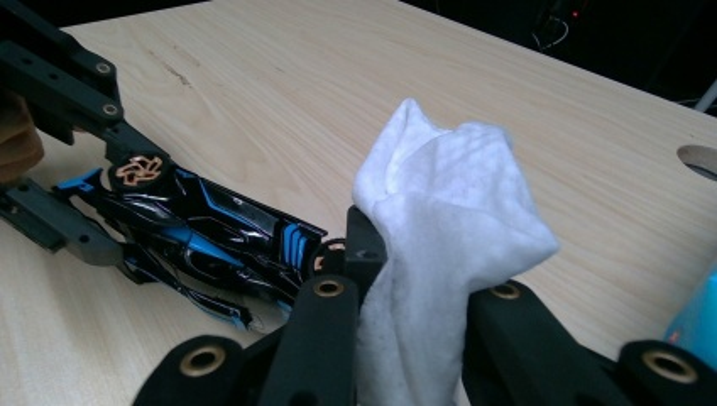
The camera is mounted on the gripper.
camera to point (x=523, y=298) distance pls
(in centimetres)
Seen from the camera, point (x=523, y=298) lies at a depth of 6.9 centimetres.
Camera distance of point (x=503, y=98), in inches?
Point (x=503, y=98) lies at roughly 13.0 inches from the camera.
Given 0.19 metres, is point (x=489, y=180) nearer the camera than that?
Yes.
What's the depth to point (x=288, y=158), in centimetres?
From where the picture was taken, point (x=288, y=158) is about 25.6 centimetres away.
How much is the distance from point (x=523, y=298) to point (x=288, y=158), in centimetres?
As the crow flies, point (x=523, y=298) to point (x=288, y=158) is 20.9 centimetres.
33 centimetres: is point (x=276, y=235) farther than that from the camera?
No.
